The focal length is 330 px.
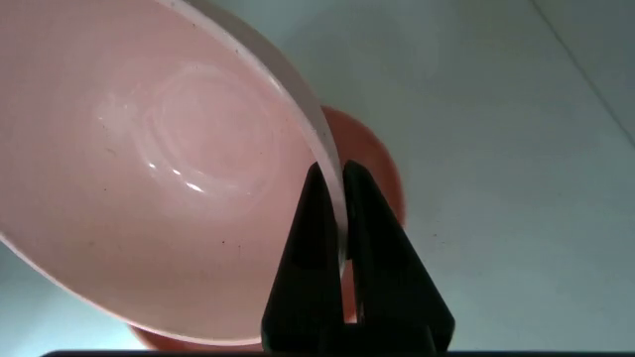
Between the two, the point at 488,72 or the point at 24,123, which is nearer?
the point at 24,123

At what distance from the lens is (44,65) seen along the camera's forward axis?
0.122 metres

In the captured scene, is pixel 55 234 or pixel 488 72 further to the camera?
pixel 488 72

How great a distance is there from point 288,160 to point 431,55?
146 mm

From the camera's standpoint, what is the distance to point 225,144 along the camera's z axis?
150 mm

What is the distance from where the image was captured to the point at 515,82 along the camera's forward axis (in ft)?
0.641

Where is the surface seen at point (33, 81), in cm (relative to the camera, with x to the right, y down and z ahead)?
(-10.9, -3.9, 12.4)

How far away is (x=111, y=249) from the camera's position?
0.489ft

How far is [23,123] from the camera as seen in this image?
0.129 meters

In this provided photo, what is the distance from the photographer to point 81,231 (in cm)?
14.5

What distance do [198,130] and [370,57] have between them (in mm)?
144

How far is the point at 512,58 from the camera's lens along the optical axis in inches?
8.01

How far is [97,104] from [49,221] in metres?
0.055

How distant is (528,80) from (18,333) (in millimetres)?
318

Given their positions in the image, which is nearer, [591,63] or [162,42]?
[162,42]

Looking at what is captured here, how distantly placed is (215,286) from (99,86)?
101 mm

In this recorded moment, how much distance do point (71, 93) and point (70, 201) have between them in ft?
0.158

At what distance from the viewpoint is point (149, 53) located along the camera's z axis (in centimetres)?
12.7

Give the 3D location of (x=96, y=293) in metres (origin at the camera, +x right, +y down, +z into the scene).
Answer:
(-0.094, 0.049, 0.139)

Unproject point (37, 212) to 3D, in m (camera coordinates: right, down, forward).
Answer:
(-0.117, 0.013, 0.135)

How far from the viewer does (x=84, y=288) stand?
13.9 cm
